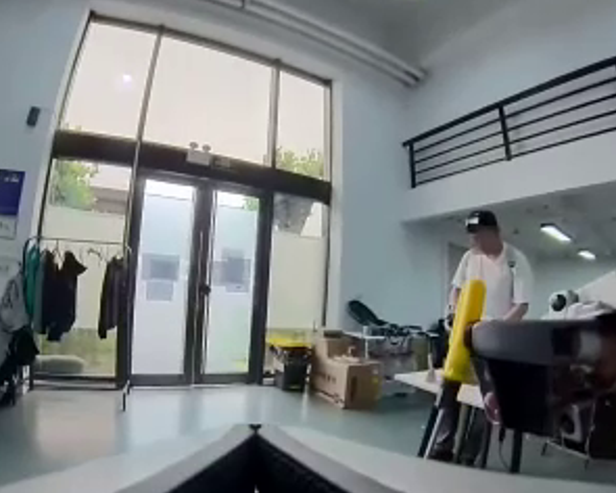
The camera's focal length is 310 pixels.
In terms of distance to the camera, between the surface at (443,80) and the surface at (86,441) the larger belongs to the surface at (443,80).
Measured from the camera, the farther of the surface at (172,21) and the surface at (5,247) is the surface at (172,21).
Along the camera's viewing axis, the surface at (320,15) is 4.13 m out.
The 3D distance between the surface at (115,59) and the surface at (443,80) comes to 4.51 m.
